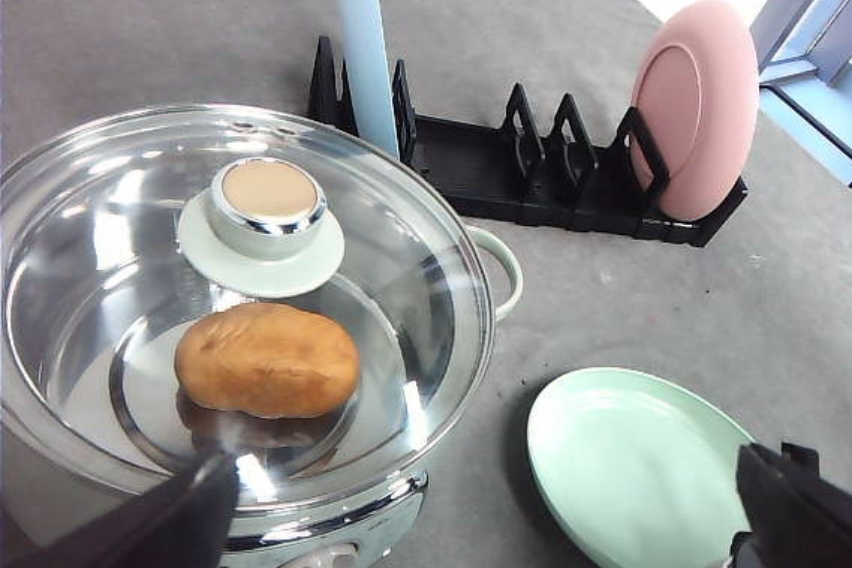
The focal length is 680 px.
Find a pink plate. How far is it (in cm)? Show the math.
Pixel: (697, 110)
Edges: (695, 3), (695, 219)
Size in pixels = 219 - 3 = 216 px
Real size ≈ 19.2 cm
Depth = focal length · real size / size in pixels = 680 · 19.2 / 216 = 60.4 cm
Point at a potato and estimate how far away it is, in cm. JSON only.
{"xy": [267, 361], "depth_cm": 35.2}
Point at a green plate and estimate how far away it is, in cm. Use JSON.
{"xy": [637, 474], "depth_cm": 50.3}
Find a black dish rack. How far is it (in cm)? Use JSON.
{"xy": [509, 168], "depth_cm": 67.2}
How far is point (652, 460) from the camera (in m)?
0.516
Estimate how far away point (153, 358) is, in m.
0.406
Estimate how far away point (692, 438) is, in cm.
54.1
